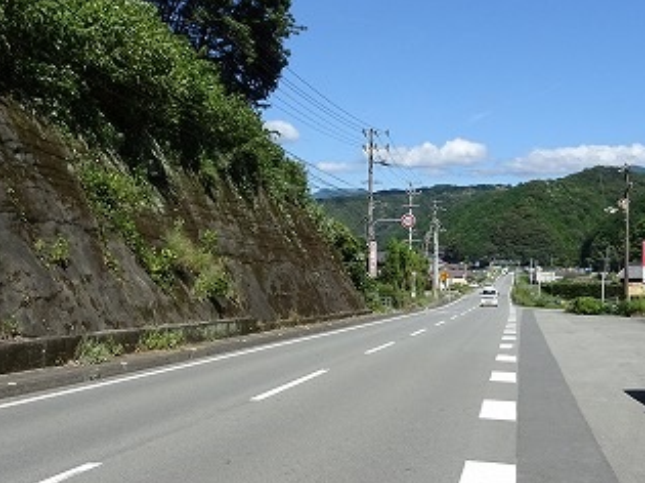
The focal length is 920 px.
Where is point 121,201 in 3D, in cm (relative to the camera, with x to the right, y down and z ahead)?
(-516, -102, 2350)

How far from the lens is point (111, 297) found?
66.0 ft

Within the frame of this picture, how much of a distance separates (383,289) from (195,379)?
56.4 meters

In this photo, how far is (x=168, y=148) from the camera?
1219 inches

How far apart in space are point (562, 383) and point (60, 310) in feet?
30.8

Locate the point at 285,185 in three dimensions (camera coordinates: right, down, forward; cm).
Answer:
(-189, -279, 4655)

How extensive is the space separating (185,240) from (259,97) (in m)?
21.9

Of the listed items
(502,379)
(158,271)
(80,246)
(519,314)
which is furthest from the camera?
(519,314)

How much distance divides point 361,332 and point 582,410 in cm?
2163

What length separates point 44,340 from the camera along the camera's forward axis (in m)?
15.5

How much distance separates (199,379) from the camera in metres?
15.6

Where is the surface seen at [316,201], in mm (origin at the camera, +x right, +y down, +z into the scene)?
(-406, -2255, 53476)

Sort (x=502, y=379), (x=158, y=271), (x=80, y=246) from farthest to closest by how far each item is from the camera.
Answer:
(x=158, y=271) > (x=80, y=246) > (x=502, y=379)

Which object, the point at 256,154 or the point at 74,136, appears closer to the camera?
the point at 74,136

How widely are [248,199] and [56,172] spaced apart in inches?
721

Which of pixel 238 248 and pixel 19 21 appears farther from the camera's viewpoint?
pixel 238 248

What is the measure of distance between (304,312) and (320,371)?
21.7 metres

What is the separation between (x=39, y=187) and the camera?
19325mm

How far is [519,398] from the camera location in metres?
13.7

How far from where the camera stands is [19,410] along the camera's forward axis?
11314 mm

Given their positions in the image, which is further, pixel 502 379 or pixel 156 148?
pixel 156 148

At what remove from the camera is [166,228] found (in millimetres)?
26639

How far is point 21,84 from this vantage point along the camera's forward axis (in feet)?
70.8
